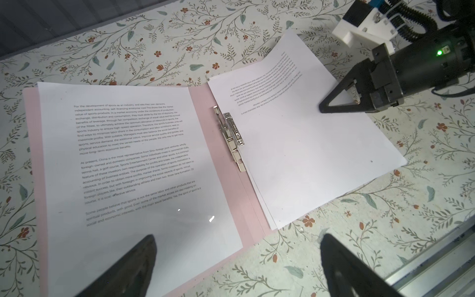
**Question:** Would shifting the pale pink folder at (203, 115) to the right, in the camera's view, reduce its clearance from the files at (129, 167)?
A) no
B) yes
**Answer:** A

**Question:** Someone facing the camera is told to glance toward the files at (129, 167). With 12 o'clock straight ahead, should they glance nearer 3 o'clock or 9 o'clock?
A) 3 o'clock
B) 9 o'clock
**Answer:** A

